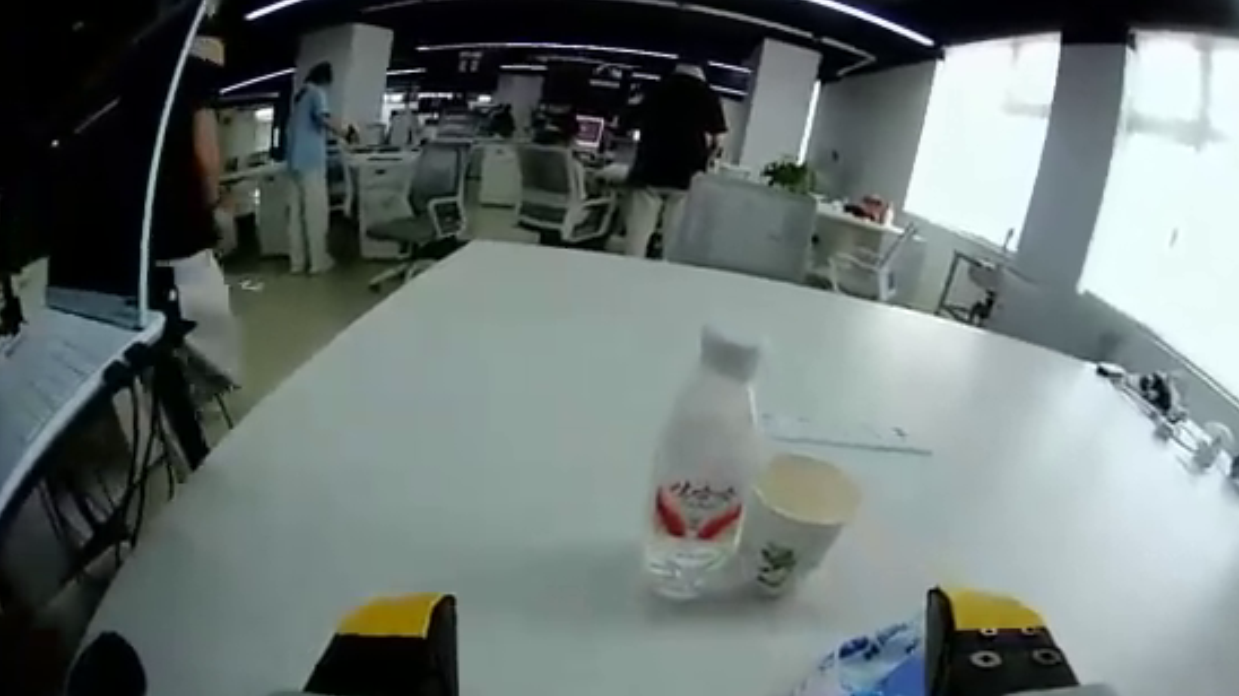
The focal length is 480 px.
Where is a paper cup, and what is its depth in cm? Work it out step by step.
Position in the image: (803, 496)
Endpoints: (748, 581), (826, 464)
Size in pixels = sqrt((826 - 748)^2 + (581 - 464)^2) = 141 px
Real size: about 9.2 cm
Depth = focal length * real size / size in pixels = 480 * 9.2 / 141 = 31.3 cm
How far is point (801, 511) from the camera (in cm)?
27.9
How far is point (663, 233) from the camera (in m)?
2.777
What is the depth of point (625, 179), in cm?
272.7
